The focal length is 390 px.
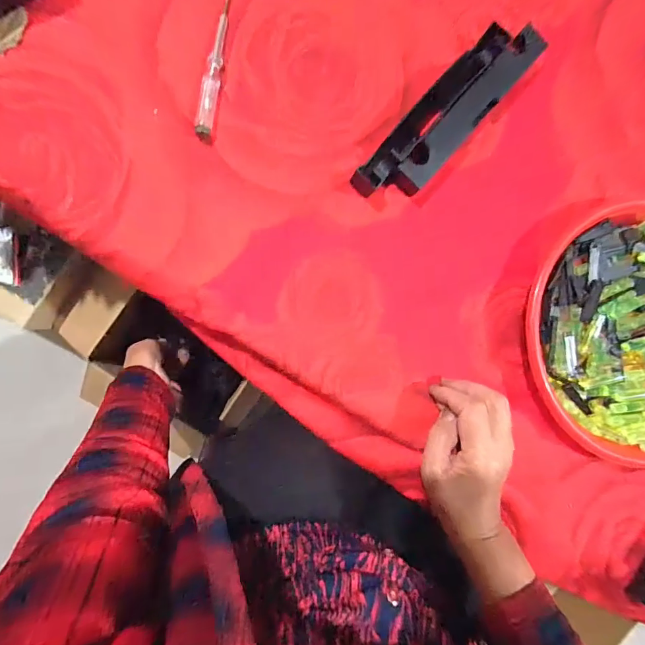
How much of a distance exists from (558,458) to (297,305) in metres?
0.293

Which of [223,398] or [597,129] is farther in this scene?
[223,398]

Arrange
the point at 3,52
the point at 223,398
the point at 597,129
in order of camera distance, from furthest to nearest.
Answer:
the point at 223,398, the point at 597,129, the point at 3,52

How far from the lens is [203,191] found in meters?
0.357

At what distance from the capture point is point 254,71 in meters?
0.360

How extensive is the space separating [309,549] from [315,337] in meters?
0.193

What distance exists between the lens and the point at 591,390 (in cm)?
38.2

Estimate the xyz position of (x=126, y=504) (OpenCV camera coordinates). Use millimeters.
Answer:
(-155, 143, 309)

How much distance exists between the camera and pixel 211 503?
13.23 inches

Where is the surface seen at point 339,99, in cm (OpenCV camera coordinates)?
(1.7, -21.1, 37.1)

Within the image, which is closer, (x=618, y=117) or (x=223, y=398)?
(x=618, y=117)

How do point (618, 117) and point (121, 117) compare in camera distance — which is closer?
point (121, 117)

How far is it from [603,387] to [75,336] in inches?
28.86

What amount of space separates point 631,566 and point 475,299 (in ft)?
1.037

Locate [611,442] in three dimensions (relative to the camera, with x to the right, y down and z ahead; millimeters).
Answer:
(277, 115, 377)

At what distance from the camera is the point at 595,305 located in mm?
377

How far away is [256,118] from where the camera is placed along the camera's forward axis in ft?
1.188

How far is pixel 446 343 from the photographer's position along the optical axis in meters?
0.375

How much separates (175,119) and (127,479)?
31.7 centimetres

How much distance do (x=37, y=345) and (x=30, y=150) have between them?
97.5cm

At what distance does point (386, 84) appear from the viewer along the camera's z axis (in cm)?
37.6

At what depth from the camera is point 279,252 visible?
36.1cm

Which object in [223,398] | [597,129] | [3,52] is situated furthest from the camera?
[223,398]
